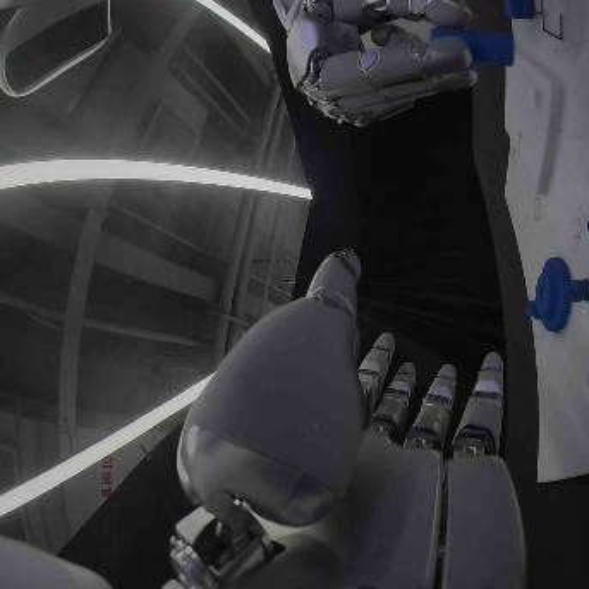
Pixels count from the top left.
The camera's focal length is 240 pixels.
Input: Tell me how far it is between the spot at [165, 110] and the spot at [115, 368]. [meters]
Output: Around 2.24 m.
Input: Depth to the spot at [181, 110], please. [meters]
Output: Around 2.19 m.
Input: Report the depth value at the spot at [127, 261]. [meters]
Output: Around 1.70 m.
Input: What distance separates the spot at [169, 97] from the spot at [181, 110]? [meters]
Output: Around 0.20 m.
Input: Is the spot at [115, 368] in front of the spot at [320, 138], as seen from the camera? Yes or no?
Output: No.
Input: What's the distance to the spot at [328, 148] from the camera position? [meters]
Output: Around 1.51 m.
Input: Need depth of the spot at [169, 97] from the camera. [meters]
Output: Around 2.03 m.
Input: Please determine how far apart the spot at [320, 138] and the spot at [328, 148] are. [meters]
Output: Around 0.09 m.
